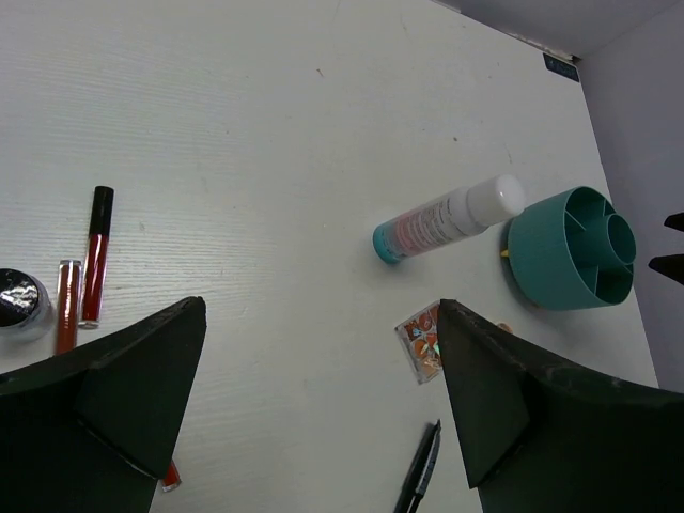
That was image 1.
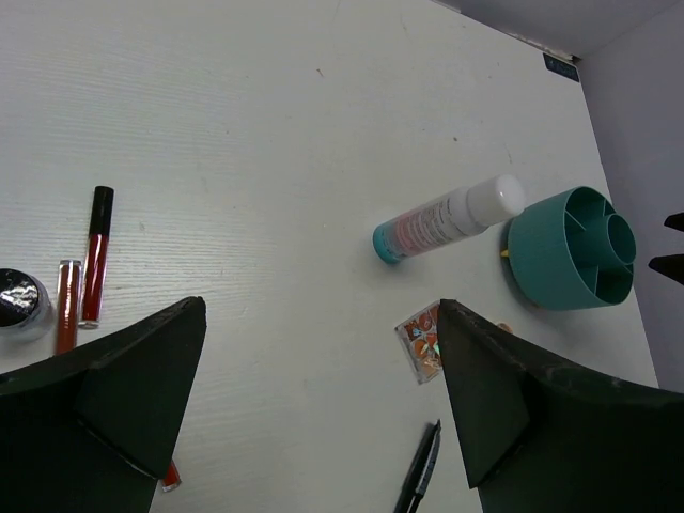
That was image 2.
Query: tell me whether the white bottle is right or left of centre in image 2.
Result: right
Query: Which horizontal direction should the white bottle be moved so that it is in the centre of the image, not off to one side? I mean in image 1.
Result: left
